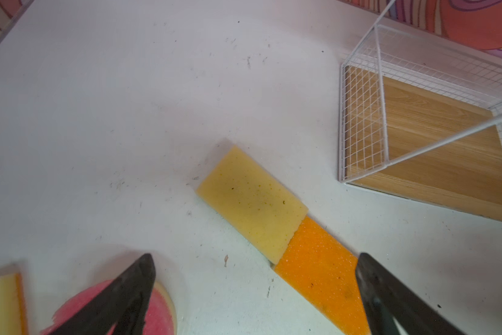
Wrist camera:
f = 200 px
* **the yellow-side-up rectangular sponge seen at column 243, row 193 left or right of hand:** left
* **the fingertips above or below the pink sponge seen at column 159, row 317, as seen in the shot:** above
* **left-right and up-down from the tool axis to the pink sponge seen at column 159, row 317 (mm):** left by 78, down by 104
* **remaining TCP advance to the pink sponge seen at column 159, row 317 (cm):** 3.0
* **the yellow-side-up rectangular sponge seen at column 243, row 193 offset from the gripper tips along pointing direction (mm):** 124
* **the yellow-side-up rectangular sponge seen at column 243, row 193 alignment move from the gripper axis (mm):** left by 12, down by 58
